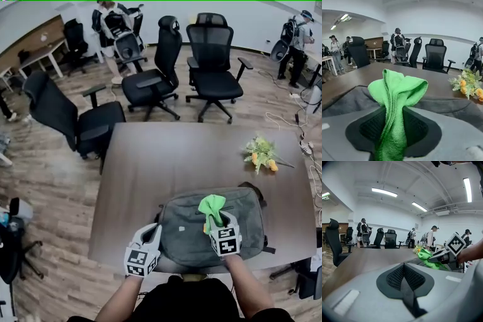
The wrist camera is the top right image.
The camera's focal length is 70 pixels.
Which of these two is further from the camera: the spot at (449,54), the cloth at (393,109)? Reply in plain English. Of the pair the spot at (449,54) and the cloth at (393,109), the one farther out is the spot at (449,54).
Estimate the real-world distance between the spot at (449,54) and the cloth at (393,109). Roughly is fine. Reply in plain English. The 3D distance between the spot at (449,54) and the cloth at (393,109) comes to 11 feet.
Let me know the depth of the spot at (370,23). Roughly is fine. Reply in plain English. The spot at (370,23) lies at roughly 9 feet from the camera.
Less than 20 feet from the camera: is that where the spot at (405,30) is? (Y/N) Y.
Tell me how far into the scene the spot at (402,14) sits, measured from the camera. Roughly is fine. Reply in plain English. The spot at (402,14) is at a depth of 8 feet.
